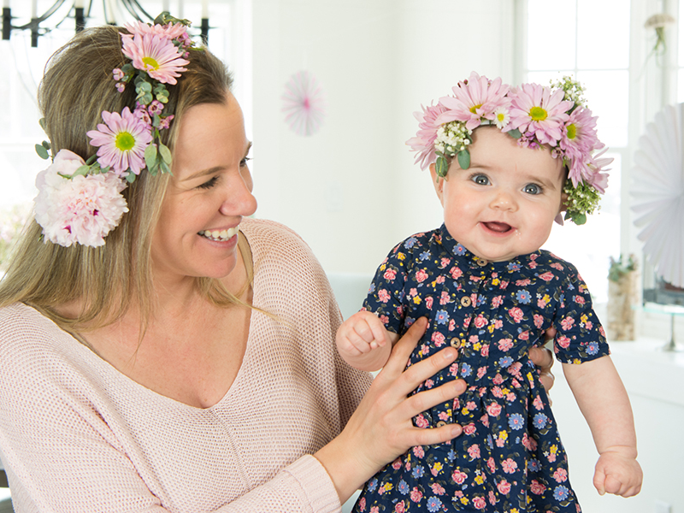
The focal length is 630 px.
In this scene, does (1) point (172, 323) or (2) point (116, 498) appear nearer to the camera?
(2) point (116, 498)

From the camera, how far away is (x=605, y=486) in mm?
1070

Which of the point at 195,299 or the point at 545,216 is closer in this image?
the point at 545,216

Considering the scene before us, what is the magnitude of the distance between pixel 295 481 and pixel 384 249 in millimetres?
2929

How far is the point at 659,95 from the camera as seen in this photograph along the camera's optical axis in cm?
248

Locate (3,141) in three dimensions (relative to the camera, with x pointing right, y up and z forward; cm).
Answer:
(-216, 73, 401)

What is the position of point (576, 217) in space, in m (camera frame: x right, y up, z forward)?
(0.43, 0.07, 1.15)

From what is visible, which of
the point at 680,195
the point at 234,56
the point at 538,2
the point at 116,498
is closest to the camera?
the point at 116,498

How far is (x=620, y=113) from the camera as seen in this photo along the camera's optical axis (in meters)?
2.69

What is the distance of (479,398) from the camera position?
3.74ft

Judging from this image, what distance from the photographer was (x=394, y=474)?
119 cm

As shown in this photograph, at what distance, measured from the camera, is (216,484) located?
1145mm

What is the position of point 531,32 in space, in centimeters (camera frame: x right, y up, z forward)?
(93, 110, 306)

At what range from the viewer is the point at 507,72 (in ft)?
10.3

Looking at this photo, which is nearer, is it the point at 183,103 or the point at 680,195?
the point at 183,103

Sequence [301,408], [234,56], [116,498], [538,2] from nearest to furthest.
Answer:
1. [116,498]
2. [301,408]
3. [538,2]
4. [234,56]

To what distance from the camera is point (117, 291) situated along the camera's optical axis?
48.9 inches

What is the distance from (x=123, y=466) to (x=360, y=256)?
9.91 feet

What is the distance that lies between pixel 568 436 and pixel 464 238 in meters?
2.01

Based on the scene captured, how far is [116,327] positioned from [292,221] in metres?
2.71

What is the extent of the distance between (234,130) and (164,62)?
0.55 ft

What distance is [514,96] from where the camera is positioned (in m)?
1.08

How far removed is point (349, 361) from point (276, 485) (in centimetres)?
26
